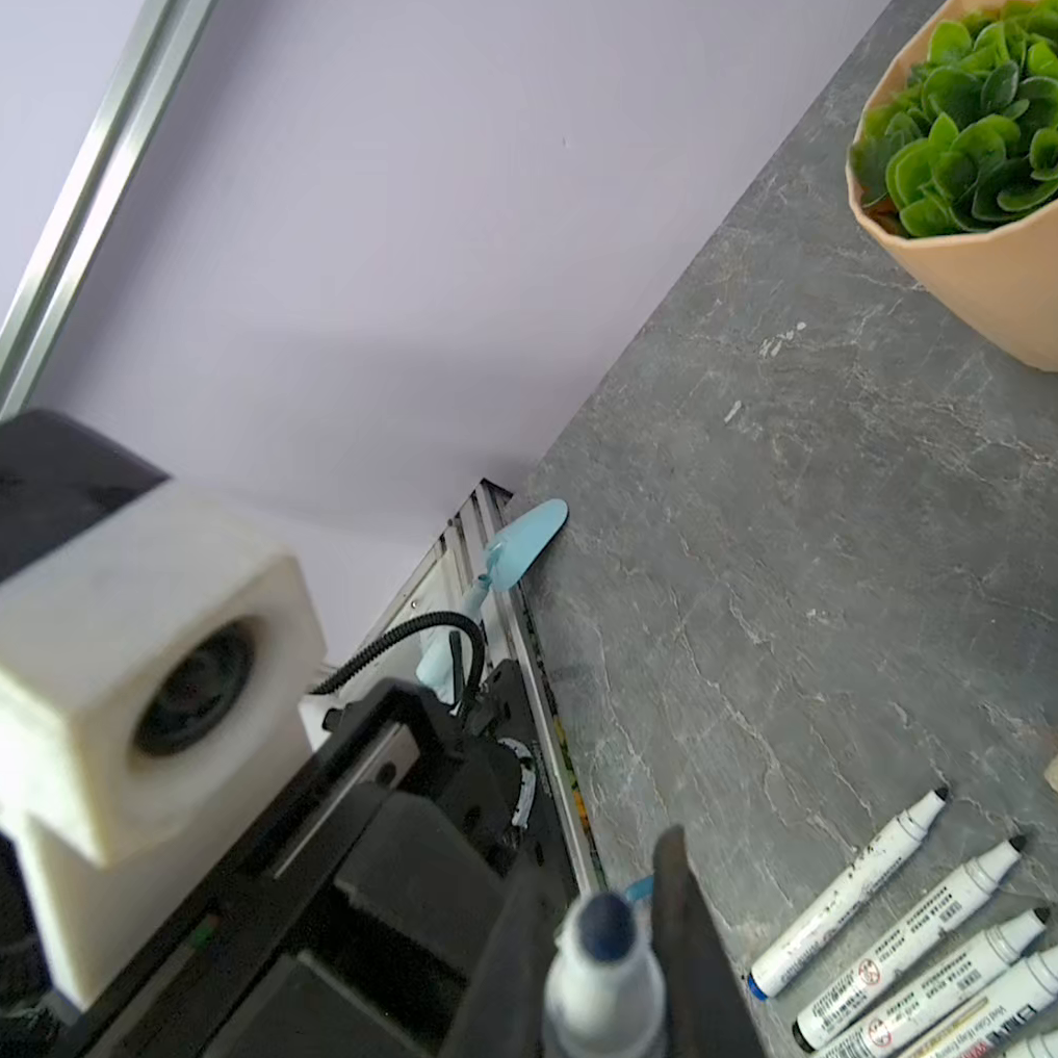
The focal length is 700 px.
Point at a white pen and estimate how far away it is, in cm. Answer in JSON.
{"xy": [972, 882], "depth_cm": 27.1}
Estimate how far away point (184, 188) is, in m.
0.514
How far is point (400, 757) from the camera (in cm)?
15.6
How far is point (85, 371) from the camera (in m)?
0.568
